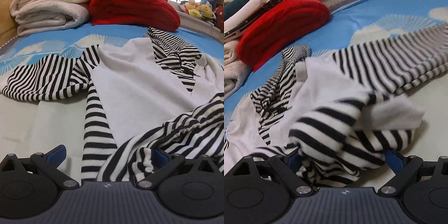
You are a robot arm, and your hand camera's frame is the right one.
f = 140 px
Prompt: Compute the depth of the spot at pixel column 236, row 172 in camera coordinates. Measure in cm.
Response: Looks like 6.7 cm.

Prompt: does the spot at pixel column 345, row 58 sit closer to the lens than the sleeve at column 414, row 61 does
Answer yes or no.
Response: no

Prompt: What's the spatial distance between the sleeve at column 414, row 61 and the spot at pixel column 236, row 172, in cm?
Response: About 28.3 cm apart.

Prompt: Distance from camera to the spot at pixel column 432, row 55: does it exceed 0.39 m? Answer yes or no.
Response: no

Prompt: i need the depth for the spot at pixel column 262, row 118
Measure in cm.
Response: Approximately 35.1 cm.

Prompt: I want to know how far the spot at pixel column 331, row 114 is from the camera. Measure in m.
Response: About 0.121 m from the camera.

